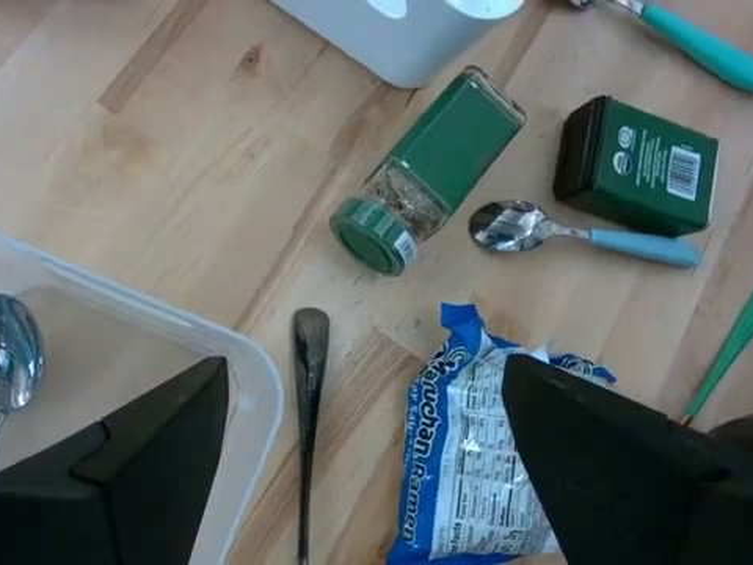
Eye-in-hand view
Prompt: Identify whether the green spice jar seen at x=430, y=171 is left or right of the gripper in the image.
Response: right

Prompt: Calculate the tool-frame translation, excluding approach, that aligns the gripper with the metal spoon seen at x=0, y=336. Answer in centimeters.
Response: 13.9 cm left, then 3.3 cm down

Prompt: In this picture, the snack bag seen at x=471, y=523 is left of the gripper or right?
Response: right

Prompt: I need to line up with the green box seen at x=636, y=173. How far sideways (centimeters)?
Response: 16.5 cm right

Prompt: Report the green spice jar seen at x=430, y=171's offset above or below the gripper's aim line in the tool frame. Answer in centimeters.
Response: 2.5 cm up

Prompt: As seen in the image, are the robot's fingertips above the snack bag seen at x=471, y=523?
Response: yes

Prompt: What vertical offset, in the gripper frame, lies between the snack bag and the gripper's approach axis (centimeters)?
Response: 12.4 cm down

